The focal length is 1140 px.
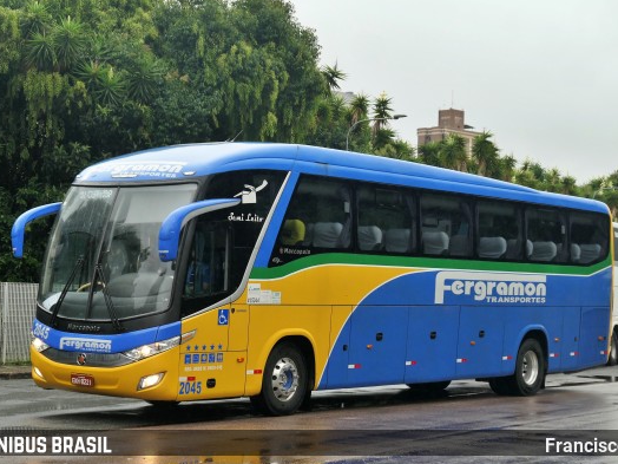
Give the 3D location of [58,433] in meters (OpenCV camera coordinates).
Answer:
(-2.82, 2.27, 12.78)

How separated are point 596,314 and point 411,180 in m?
6.82

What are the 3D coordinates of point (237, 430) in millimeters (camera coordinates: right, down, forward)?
(-845, 2347, 13471)

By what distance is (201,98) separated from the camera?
37.8m

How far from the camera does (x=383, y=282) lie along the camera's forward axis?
17062 millimetres

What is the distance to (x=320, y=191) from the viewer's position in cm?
1592

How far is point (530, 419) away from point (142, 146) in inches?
910

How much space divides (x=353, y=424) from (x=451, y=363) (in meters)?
4.40

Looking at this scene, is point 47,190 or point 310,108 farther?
point 310,108

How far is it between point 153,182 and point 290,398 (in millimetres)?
3535

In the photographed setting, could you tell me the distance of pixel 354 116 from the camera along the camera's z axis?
59557 millimetres

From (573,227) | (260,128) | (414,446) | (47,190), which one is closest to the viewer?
(414,446)

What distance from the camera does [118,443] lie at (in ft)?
39.1

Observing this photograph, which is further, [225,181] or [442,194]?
[442,194]

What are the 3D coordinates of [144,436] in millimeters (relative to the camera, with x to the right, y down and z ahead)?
(-1828, 2267, 12636)

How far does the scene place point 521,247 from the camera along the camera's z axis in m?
20.4

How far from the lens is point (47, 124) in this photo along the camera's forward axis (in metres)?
33.0

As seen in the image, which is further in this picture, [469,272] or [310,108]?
[310,108]

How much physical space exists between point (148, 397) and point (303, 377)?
2774mm

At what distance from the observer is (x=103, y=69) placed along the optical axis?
111ft

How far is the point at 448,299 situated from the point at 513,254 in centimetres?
227

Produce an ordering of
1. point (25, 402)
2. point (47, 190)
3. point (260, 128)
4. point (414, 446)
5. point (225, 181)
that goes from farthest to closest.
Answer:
1. point (260, 128)
2. point (47, 190)
3. point (25, 402)
4. point (225, 181)
5. point (414, 446)

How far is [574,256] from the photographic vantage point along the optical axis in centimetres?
2196
